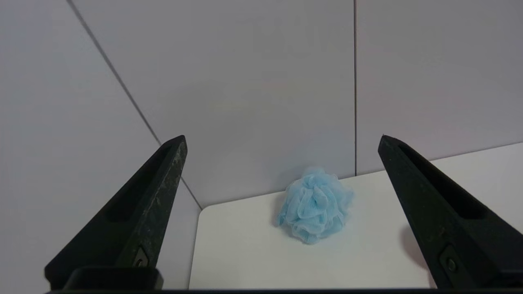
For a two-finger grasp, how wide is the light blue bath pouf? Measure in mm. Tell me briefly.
Somewhere near 132 mm.
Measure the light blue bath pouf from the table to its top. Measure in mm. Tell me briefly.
Its top is 109 mm up.
